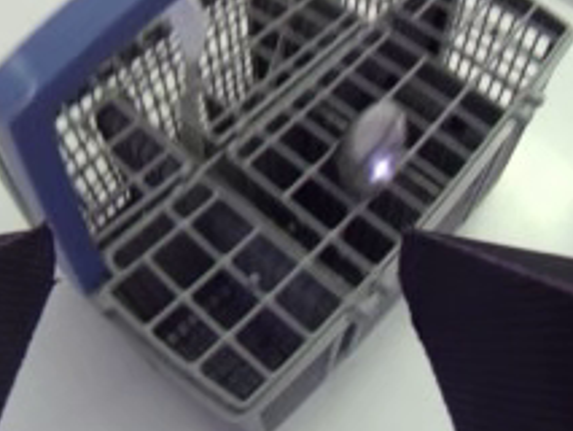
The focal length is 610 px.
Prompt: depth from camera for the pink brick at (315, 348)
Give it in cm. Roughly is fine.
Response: no pink brick visible

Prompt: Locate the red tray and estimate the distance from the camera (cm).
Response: red tray not found

